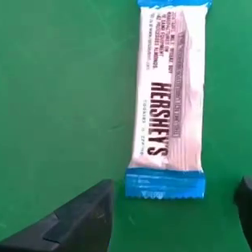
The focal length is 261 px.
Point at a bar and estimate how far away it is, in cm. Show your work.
Location: (168, 99)
Edges: (136, 98), (202, 100)
Apparent size = √((202 - 136)² + (100 - 98)²) = 66 px
True size ≈ 2.7 cm
Distance = focal length · true size / apparent size = 261 · 2.7 / 66 = 10.7 cm
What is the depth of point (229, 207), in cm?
10.8
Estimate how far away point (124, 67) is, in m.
0.120
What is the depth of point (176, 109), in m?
0.106
